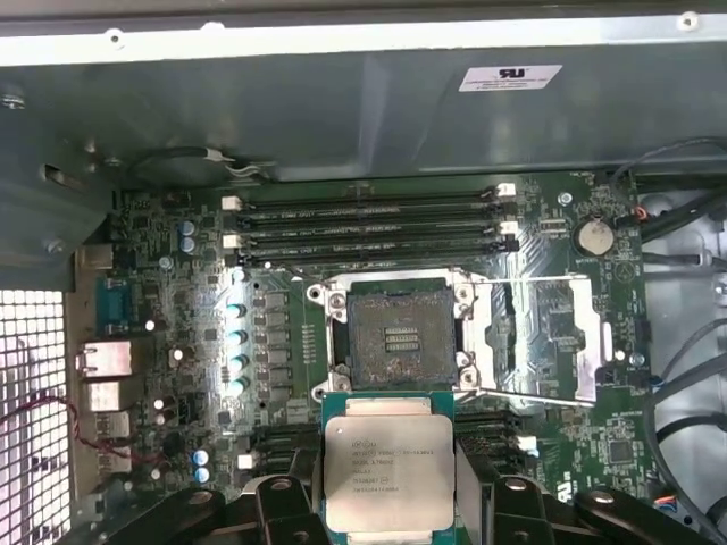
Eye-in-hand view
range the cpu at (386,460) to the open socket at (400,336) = 0.112 m
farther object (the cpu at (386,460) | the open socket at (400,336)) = The open socket
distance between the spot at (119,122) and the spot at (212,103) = 0.037 m
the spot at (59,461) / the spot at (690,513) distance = 0.323 m
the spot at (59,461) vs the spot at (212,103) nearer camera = The spot at (212,103)
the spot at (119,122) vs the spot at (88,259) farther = The spot at (88,259)
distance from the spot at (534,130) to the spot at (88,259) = 0.225 m
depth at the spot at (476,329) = 0.246 m
